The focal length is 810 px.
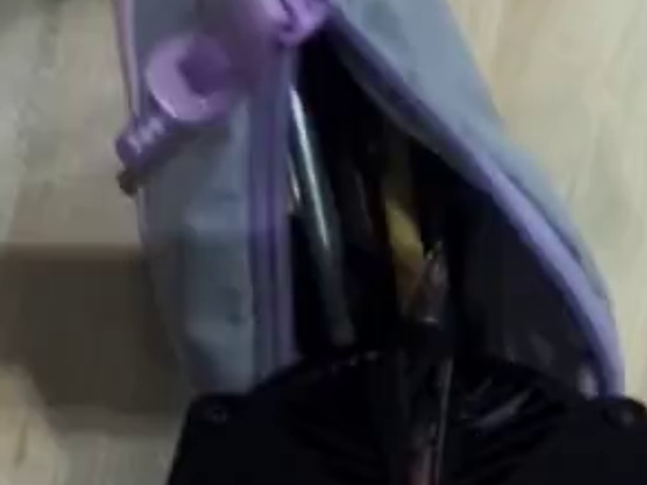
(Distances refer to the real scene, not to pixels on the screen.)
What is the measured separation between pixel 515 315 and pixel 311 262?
6.2cm

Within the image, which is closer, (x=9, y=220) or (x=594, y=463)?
(x=594, y=463)

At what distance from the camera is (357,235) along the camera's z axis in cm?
23.5

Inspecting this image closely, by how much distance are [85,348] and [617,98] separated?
205mm

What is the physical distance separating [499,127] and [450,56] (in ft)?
0.08

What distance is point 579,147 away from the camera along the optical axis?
0.29 meters

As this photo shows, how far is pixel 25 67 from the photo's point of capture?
0.819ft

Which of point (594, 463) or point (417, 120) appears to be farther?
point (417, 120)

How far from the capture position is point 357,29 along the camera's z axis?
0.18 m

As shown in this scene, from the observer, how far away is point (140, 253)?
258mm

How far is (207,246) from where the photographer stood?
189 millimetres

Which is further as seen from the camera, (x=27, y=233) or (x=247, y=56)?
(x=27, y=233)

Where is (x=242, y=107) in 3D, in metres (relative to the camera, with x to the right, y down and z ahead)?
(-0.017, -0.029, 0.181)

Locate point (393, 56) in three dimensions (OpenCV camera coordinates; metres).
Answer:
(0.016, -0.043, 0.189)

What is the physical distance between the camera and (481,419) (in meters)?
0.16

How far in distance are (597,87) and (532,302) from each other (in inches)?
4.87

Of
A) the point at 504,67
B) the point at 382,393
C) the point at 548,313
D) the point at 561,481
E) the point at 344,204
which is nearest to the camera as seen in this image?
the point at 561,481

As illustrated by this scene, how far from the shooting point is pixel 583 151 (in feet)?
0.96

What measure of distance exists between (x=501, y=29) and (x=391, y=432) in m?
0.17

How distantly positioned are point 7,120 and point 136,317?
2.67 inches

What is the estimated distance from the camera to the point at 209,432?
16.5cm

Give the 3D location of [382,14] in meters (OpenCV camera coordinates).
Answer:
(0.014, -0.053, 0.193)

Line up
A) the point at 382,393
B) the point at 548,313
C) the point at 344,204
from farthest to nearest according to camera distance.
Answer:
the point at 344,204 → the point at 548,313 → the point at 382,393
